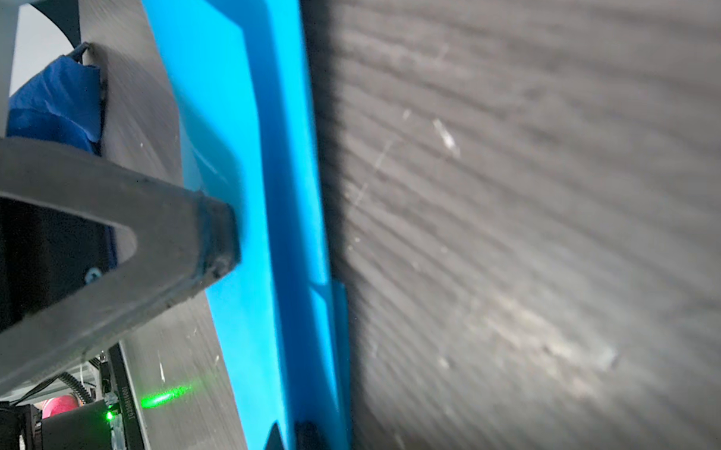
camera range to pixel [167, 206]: 8 cm.
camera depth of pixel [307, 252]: 8 cm.
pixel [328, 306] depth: 8 cm.
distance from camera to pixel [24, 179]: 7 cm.
